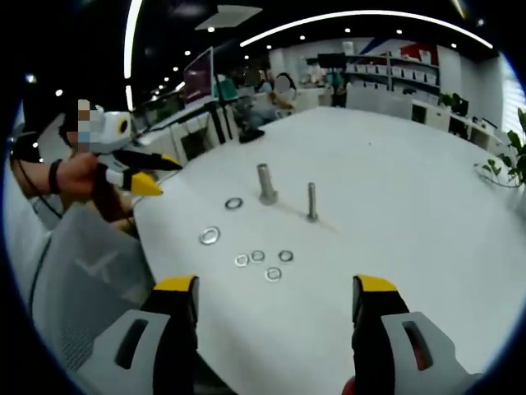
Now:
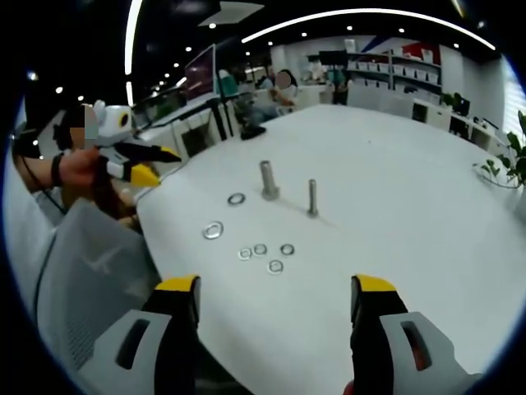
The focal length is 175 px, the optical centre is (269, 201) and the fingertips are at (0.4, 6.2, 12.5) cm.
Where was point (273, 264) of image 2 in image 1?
[271, 271]
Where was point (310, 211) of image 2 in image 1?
[309, 215]
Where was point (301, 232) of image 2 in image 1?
[300, 237]
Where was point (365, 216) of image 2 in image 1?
[365, 220]
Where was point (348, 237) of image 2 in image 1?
[347, 242]
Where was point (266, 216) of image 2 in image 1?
[264, 221]
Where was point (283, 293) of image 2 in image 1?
[281, 300]
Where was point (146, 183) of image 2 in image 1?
[147, 192]
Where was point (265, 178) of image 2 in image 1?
[263, 182]
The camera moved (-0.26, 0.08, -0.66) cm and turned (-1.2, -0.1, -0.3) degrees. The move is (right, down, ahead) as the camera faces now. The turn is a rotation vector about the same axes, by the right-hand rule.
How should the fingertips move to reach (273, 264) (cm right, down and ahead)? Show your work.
Same point in image 1: (271, 271)
Lens distortion: small
Without the rotation = (271, 271) rotated by (1.2, 0.1, 0.3) degrees = (271, 267)
Shift in y = 267 - 264 = 3 px, too small to triangulate
Estimated depth ≈ 20.8 cm
Right of the camera ≈ 0.5 cm
Down from the camera ≈ 7.8 cm
Offset = (right, down, depth) - fingertips = (0.5, 7.8, 20.8) - (0.4, 6.2, 12.5) = (0.1, 1.6, 8.3) cm
Would closing now pinch that exact spot? no
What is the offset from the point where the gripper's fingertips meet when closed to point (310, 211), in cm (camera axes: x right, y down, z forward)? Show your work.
Same point in image 1: (309, 215)
Lens distortion: small
Without the rotation = (309, 215) rotated by (1.2, 0.1, 0.3) degrees = (309, 212)
Shift in x = 309 - 310 = -1 px, too small to triangulate
Estimated depth ≈ 25.6 cm
Right of the camera = (x - centre x) × depth / focal length = (310 - 269) × 25.6 / 175 = 6.0 cm
Down from the camera = (y - centre y) × depth / focal length = (211 - 201) × 25.6 / 175 = 1.5 cm
Offset = (right, down, depth) - fingertips = (6.0, 1.5, 25.6) - (0.4, 6.2, 12.5) = (5.6, -4.7, 13.1) cm
Would closing now pinch that exact spot? no
